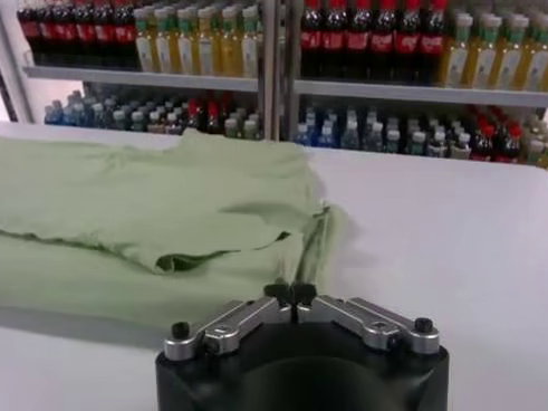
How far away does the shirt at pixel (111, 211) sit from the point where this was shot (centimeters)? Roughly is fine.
37

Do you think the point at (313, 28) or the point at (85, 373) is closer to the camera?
point at (85, 373)

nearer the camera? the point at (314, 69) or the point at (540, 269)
point at (540, 269)

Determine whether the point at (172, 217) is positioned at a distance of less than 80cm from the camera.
Yes

